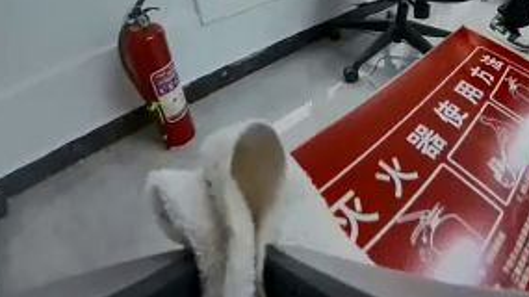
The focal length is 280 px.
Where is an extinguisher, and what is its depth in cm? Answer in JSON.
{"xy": [145, 58], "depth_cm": 73.8}
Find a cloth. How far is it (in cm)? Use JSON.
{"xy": [212, 212], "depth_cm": 9.4}
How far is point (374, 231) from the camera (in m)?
0.128
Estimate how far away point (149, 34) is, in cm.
72.2
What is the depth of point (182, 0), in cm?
90.7
